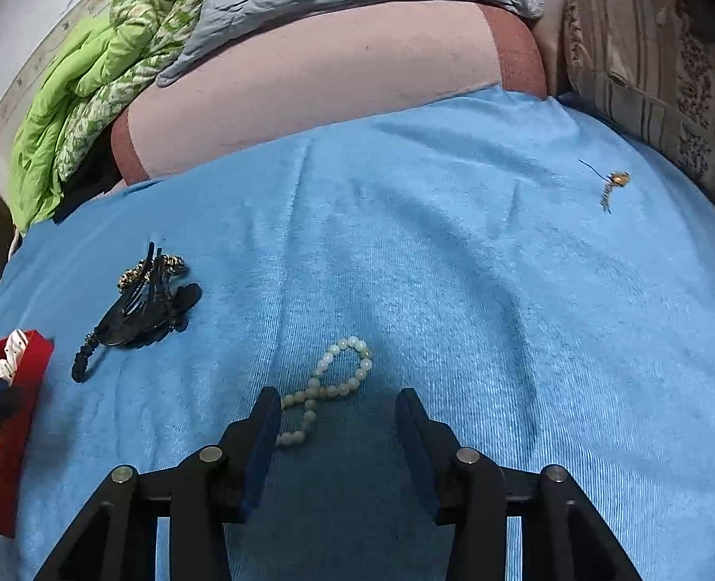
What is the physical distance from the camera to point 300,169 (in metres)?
0.301

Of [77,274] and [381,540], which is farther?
[77,274]

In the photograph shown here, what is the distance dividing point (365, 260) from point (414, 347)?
0.069m

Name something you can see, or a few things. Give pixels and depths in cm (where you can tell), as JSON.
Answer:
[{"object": "clip", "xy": [140, 309], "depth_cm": 18.1}, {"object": "pale bead bracelet", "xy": [329, 385]}, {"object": "small gold pin", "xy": [613, 185]}]

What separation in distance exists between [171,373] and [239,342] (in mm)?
54

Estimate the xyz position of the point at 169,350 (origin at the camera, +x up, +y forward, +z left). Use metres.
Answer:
(-0.040, 0.183, 0.129)

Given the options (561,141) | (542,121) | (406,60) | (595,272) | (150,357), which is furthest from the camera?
(406,60)

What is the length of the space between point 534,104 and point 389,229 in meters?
0.350

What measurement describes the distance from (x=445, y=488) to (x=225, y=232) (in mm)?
259

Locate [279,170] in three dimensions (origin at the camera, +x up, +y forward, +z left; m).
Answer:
(0.132, 0.312, 0.082)

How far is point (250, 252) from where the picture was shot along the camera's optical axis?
0.228 metres

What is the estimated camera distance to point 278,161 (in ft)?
1.075

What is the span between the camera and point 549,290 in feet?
0.495

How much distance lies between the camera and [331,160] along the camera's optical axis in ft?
0.978

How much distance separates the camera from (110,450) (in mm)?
137

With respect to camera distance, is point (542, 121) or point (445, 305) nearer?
point (445, 305)

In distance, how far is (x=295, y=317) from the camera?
0.589 feet

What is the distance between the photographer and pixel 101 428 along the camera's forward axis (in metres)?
0.149
